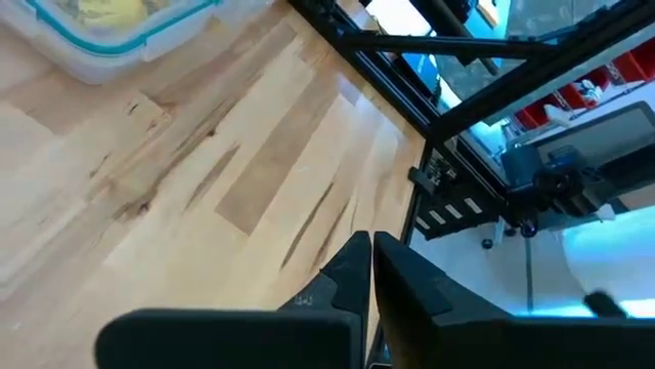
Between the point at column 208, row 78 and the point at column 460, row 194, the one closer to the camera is the point at column 208, row 78.
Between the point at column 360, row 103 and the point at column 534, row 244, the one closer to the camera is the point at column 360, row 103.
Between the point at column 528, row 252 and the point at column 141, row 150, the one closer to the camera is the point at column 141, row 150.
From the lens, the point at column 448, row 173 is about 65.8 centimeters away.
